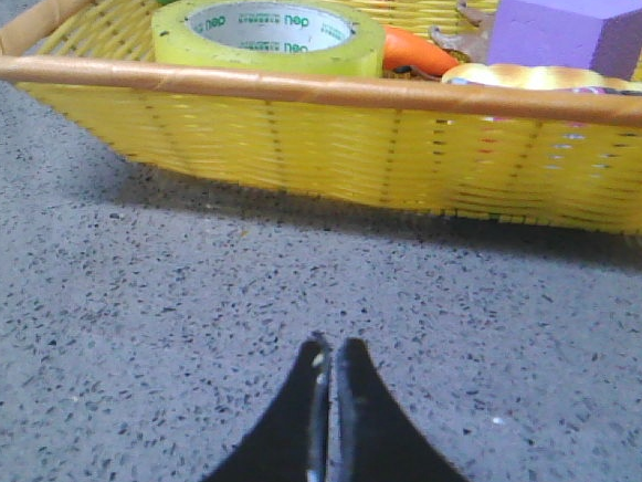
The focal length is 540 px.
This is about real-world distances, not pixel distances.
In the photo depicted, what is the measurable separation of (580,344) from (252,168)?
14.0 cm

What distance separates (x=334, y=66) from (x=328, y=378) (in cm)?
16.1

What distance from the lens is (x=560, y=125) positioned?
17.0cm

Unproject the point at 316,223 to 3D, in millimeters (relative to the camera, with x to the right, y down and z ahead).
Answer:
(-2, -7, 233)

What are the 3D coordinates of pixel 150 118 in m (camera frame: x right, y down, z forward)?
(-0.064, -0.046, 0.205)

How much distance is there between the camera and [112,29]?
0.910 ft

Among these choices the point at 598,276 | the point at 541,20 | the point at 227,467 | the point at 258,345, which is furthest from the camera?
the point at 541,20

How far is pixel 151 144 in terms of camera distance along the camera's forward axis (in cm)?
22.4

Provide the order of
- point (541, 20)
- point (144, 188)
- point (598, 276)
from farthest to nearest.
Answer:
point (541, 20), point (144, 188), point (598, 276)

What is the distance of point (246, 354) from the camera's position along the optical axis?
0.578 ft

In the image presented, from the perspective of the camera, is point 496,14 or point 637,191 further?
point 496,14

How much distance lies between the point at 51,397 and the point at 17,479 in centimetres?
2.5

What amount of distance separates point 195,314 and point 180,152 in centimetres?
7.4

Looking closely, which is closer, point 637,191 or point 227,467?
point 227,467

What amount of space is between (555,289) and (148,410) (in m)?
0.150

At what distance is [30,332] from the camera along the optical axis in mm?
180

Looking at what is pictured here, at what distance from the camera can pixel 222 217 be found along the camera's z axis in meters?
0.233

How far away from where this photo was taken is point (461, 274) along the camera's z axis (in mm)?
211

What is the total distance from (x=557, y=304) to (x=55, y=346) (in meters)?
0.174

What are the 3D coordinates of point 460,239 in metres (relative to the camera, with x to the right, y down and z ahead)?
(0.059, -0.001, 0.228)

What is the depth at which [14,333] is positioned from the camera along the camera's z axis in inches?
7.05

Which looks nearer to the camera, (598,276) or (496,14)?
(598,276)

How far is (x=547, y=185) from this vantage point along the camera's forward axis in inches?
7.88
